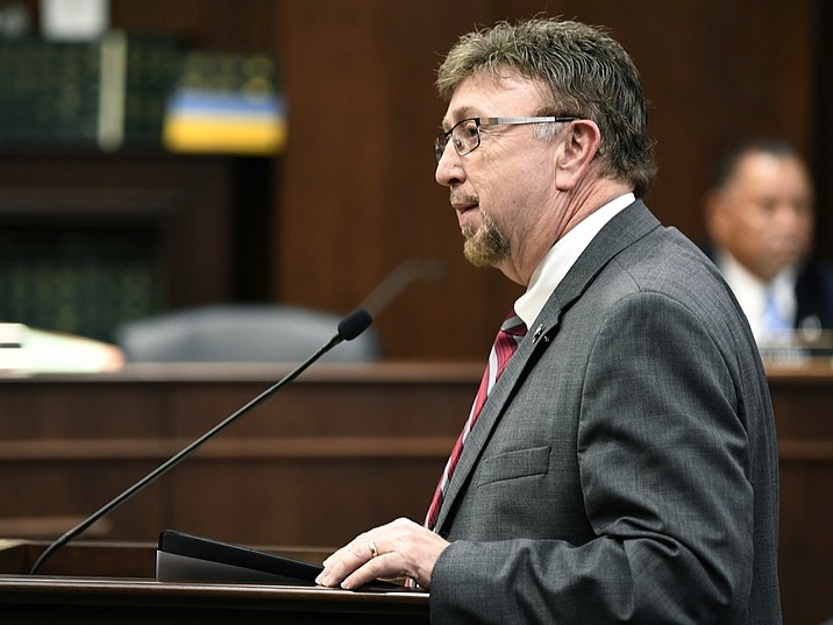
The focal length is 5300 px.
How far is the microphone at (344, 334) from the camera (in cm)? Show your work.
Edges: (31, 574), (368, 314)
Actual span across the view ≈ 41.5 cm
Span in the image = √((368 − 31)² + (574 − 314)²) = 426 px
Distance from the camera = focal length × actual span ÷ span in the image = 5300 × 41.5 ÷ 426 = 516.3 cm
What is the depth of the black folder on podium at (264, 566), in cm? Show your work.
Edges: (156, 574), (401, 585)
Actual span across the view ≈ 22.9 cm
Span in the image = √((401 − 156)² + (585 − 574)²) = 245 px
Distance from the camera = focal length × actual span ÷ span in the image = 5300 × 22.9 ÷ 245 = 495.4 cm
